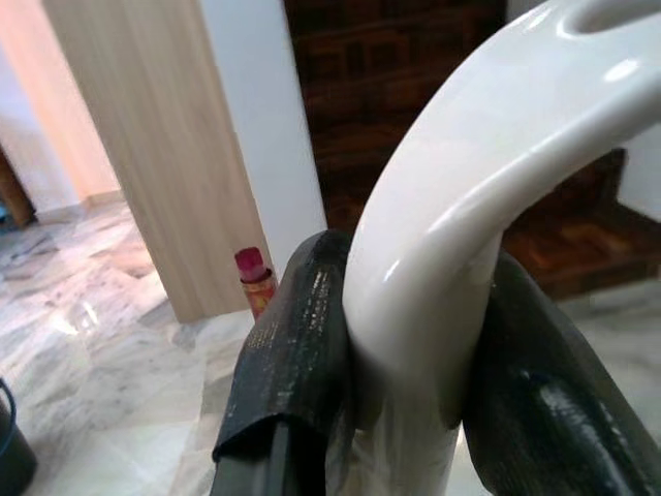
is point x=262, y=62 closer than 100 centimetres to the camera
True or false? True.
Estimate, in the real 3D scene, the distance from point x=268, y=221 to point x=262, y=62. Approx. 32.9 centimetres.
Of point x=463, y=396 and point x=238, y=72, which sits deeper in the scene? Point x=238, y=72.
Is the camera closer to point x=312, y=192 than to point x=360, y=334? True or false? False.
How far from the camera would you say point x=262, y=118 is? Approx. 86.9 centimetres.
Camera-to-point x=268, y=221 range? Approx. 93.4 centimetres.
